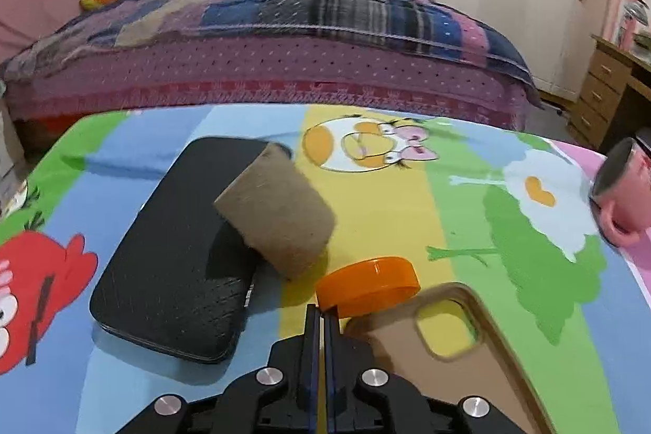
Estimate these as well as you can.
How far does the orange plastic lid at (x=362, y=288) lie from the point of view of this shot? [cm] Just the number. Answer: 10.7
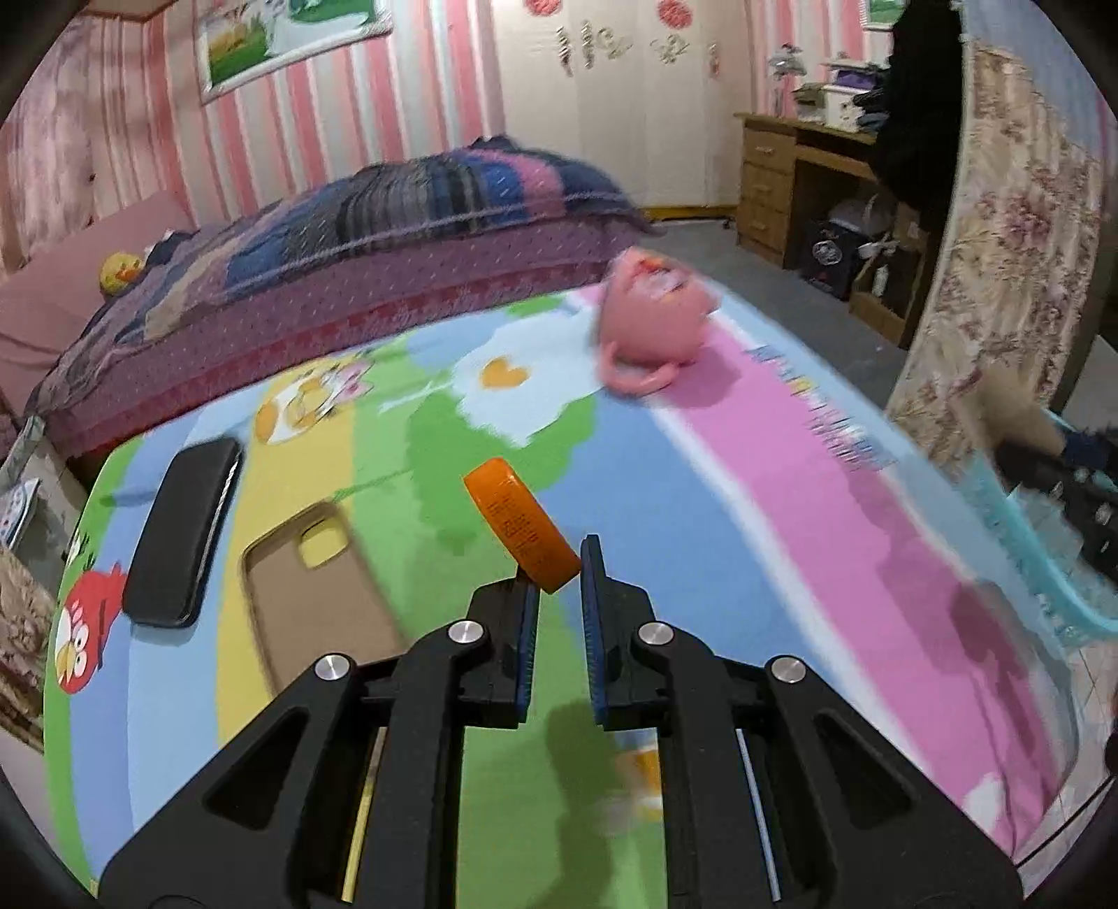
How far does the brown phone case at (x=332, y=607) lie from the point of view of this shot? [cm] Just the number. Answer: 18.1
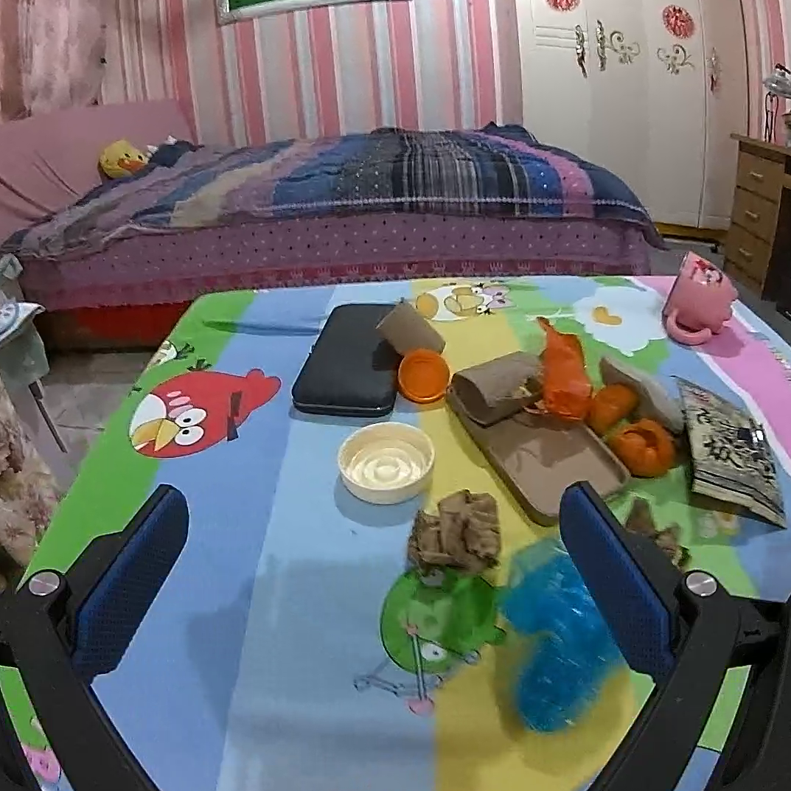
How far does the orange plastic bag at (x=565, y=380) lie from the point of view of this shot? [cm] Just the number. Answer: 29.6
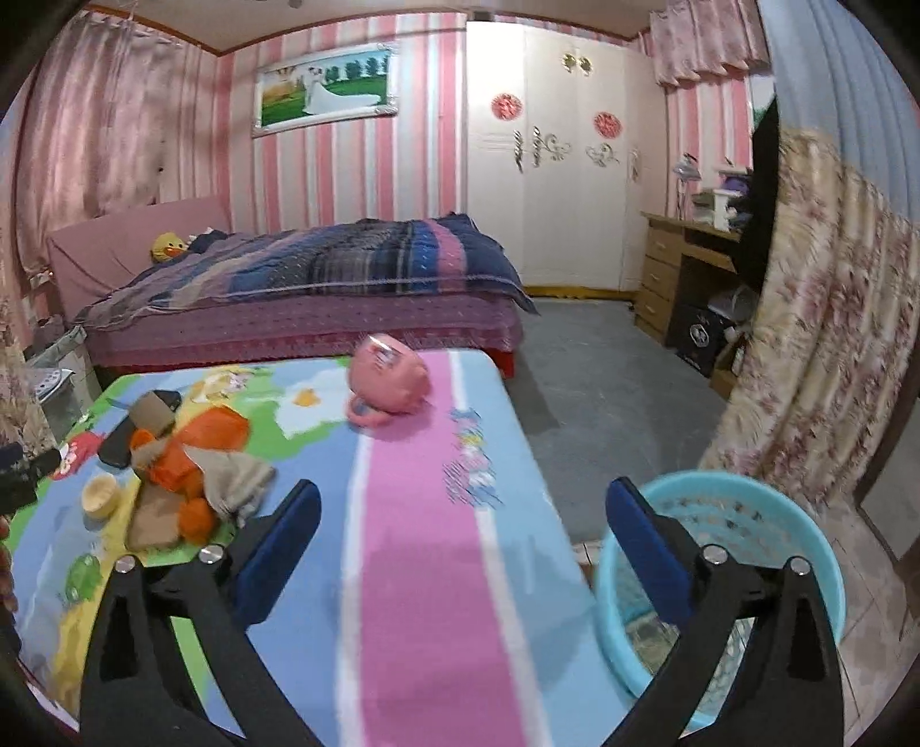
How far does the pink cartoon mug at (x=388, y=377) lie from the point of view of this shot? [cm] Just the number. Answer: 36.1
